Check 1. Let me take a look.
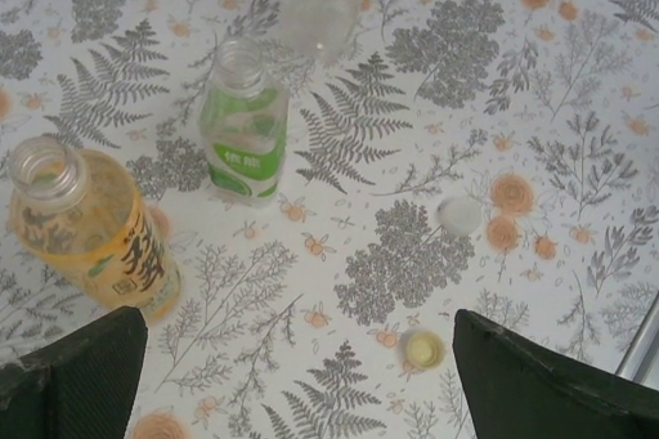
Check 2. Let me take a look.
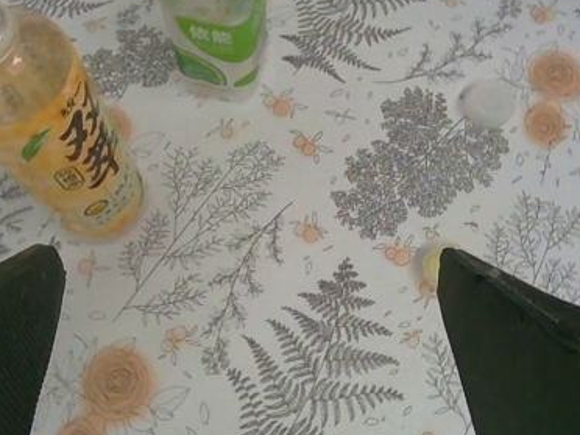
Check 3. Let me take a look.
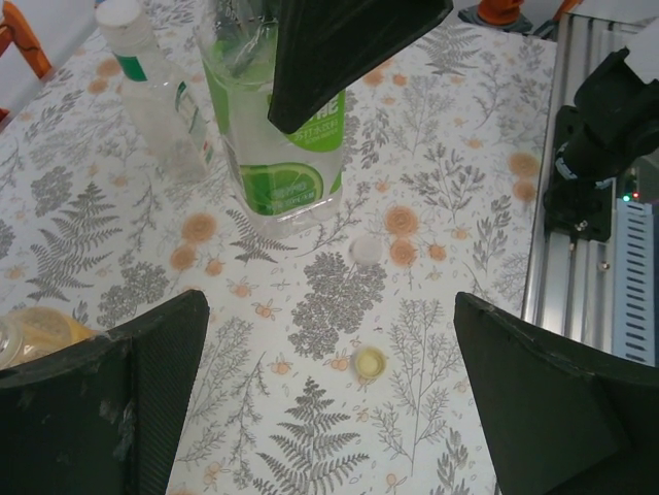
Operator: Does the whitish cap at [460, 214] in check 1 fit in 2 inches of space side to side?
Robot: Yes
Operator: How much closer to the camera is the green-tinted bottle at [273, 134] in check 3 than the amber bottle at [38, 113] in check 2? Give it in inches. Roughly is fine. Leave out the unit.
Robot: 3
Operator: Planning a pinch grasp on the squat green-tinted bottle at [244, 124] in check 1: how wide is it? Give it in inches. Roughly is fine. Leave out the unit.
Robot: 2
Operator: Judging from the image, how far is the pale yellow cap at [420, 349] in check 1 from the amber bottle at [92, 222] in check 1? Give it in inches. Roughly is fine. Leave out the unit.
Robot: 11
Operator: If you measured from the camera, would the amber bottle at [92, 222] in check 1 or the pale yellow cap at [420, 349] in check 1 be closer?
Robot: amber bottle
